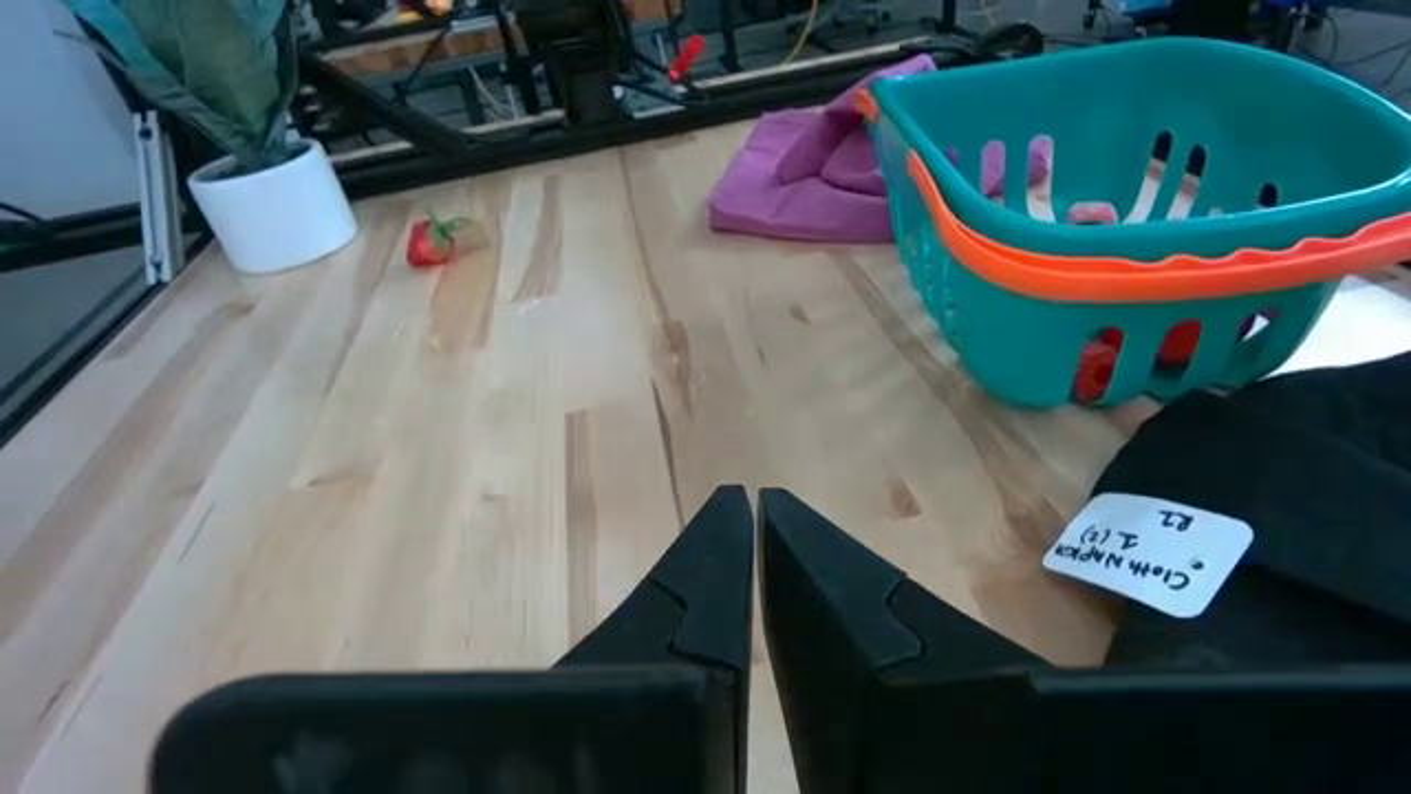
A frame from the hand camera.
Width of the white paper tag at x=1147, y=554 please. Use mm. 46 millimetres
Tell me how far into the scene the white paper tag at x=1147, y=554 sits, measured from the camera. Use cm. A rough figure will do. 21 centimetres
